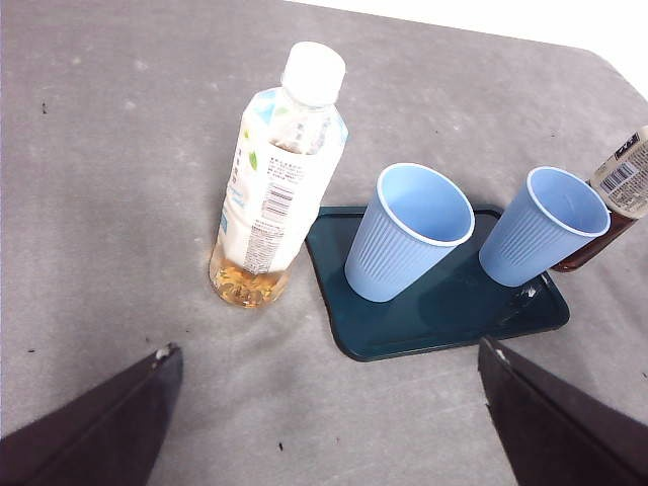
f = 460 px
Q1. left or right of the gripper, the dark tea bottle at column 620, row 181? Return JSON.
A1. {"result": "right"}

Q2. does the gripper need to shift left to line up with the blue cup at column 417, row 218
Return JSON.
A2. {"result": false}

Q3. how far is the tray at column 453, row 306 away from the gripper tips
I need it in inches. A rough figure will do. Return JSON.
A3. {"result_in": 13}

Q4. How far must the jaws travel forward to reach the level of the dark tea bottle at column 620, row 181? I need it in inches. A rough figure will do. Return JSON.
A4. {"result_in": 13}

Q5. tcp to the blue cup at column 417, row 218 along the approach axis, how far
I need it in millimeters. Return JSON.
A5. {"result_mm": 284}

